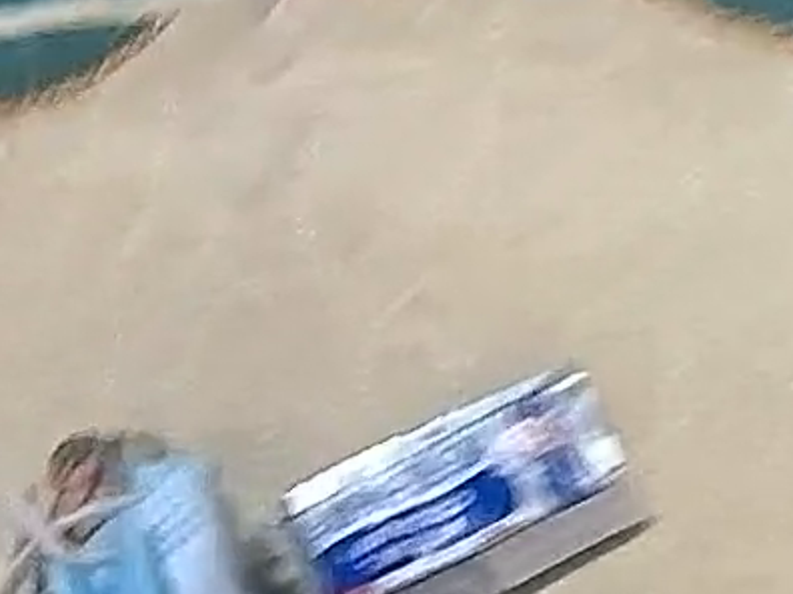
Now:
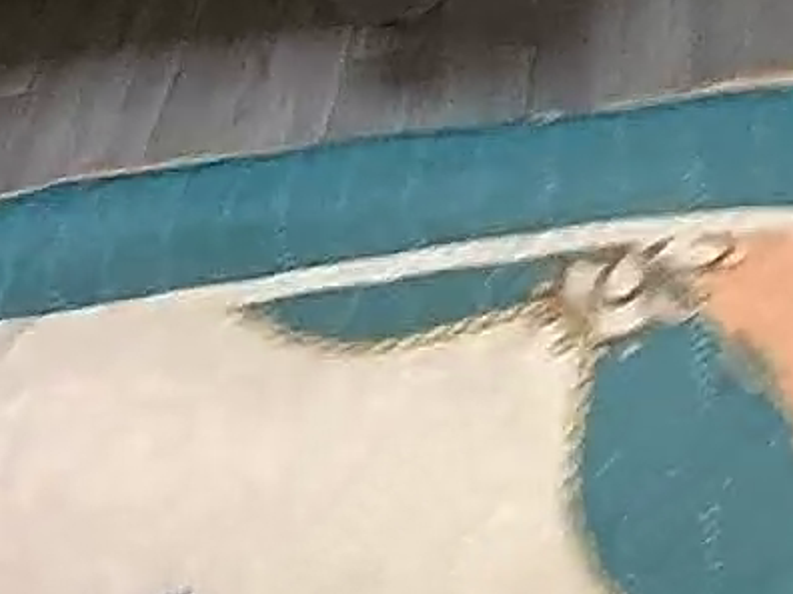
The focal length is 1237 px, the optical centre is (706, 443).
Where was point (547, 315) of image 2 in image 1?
out of view
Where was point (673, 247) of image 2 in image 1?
out of view
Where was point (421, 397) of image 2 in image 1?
out of view
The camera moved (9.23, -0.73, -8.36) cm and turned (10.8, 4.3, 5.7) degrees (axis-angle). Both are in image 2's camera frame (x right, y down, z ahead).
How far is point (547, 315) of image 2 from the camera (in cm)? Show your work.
Match in image 1: out of view, so can't triangulate
Depth ≈ 31.8 cm
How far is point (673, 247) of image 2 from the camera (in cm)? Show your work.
Match in image 1: out of view, so can't triangulate
Depth ≈ 32.1 cm
